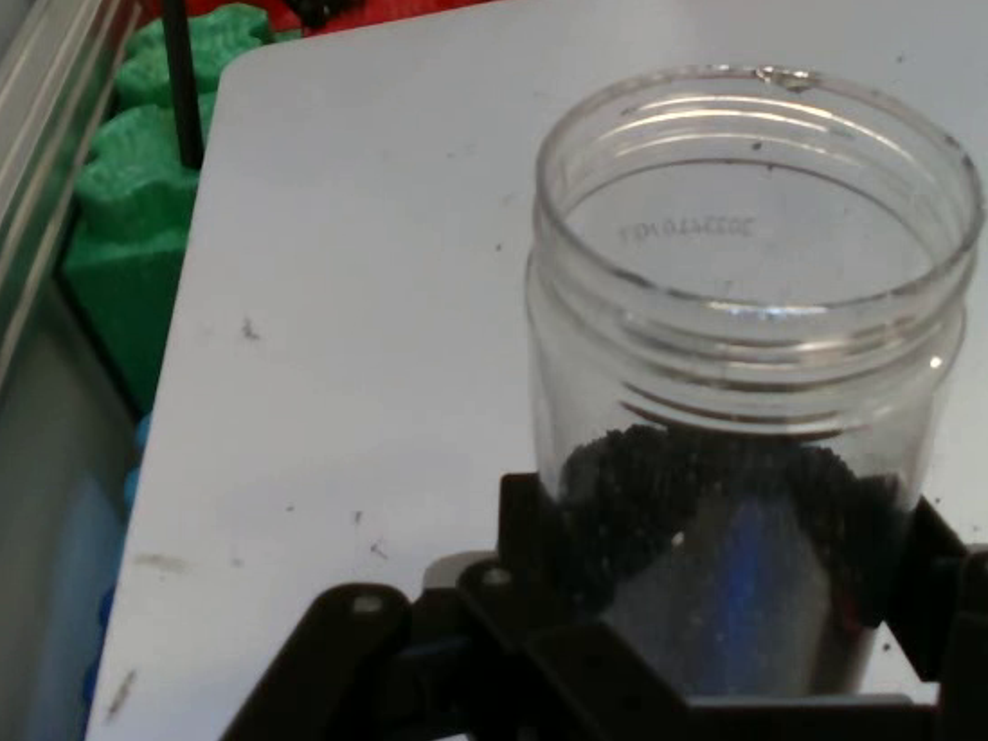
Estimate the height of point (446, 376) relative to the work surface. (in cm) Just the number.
0.0
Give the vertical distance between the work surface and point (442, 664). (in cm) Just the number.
19.1
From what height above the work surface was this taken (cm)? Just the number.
30.7
